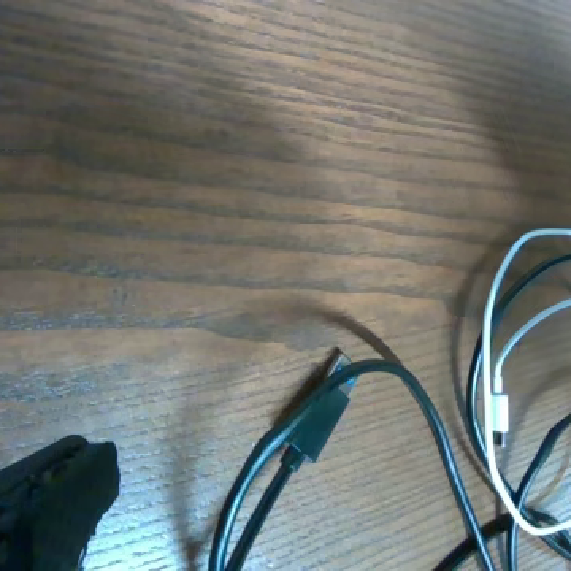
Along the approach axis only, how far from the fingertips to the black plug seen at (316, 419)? I'd say 7.7 cm.
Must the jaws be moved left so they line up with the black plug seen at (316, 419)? Yes.
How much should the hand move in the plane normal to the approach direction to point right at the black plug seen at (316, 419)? Move 1.3 cm left and 5.5 cm down.
